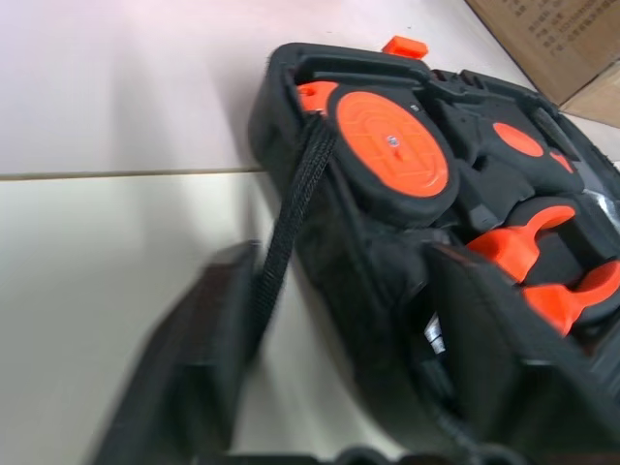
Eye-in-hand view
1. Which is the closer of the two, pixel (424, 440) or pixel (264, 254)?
Pixel (424, 440)
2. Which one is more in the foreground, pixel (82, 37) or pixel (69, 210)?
Pixel (69, 210)
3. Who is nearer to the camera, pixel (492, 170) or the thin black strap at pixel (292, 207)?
The thin black strap at pixel (292, 207)
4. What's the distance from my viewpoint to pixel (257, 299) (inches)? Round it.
About 4 in
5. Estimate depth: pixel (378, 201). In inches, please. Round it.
About 4 in
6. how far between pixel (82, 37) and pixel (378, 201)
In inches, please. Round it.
About 4 in
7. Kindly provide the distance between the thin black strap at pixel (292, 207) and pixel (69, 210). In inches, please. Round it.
About 2 in
